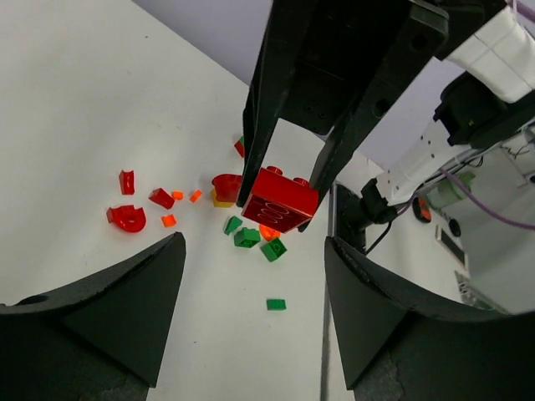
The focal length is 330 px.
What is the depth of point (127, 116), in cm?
54.1
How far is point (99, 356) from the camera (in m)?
0.077
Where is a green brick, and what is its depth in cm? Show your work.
Location: (273, 250)
Endpoints: (265, 255), (282, 243)
Size in the image = √((282 − 265)² + (255 − 243)²) = 21 px
Physical size ≈ 3.7 cm
Distance from the camera = focal length × physical size ÷ size in the image = 330 × 3.7 ÷ 21 = 58.1 cm
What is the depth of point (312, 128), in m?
0.228
